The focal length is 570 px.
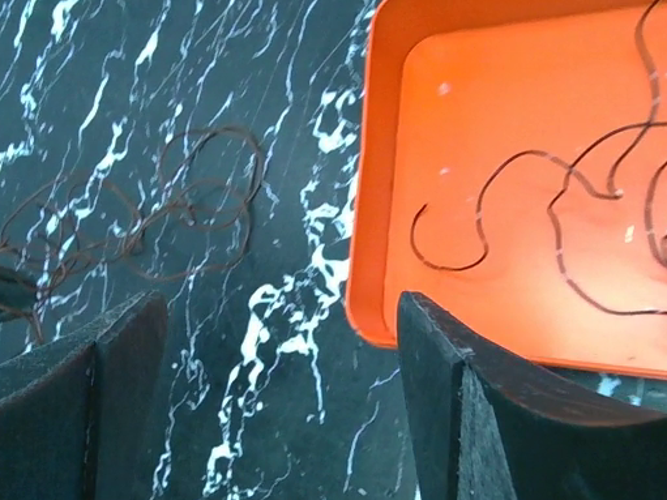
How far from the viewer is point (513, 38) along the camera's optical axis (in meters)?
0.315

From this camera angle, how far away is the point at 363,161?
282mm

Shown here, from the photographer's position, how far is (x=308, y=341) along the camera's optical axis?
13.50 inches

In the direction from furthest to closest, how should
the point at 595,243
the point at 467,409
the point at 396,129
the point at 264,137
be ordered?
the point at 264,137
the point at 396,129
the point at 595,243
the point at 467,409

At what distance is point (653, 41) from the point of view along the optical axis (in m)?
0.285

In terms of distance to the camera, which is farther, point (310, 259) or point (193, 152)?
point (193, 152)

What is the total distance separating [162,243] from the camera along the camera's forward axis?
40.3 centimetres

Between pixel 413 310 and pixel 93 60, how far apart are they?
1.445 feet

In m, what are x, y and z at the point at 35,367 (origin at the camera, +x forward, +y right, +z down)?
(0.089, -0.048, 0.019)

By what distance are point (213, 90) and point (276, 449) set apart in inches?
9.84

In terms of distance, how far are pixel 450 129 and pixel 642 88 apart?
96mm

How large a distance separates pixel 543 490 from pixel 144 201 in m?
0.396

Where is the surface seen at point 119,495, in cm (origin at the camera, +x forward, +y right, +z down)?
(11.1, -4.3, 4.9)

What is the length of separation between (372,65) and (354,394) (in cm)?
18.1

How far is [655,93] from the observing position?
280mm

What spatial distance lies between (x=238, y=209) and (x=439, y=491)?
29.5 cm

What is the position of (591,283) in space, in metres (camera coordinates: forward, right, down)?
(0.281, 0.125, 0.016)

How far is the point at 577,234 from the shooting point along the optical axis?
0.287 metres

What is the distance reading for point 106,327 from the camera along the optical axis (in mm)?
111

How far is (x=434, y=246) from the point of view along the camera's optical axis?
31.6cm

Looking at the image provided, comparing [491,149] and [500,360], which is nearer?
[500,360]

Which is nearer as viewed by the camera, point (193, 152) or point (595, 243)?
point (595, 243)

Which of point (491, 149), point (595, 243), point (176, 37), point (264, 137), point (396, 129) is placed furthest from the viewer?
point (176, 37)
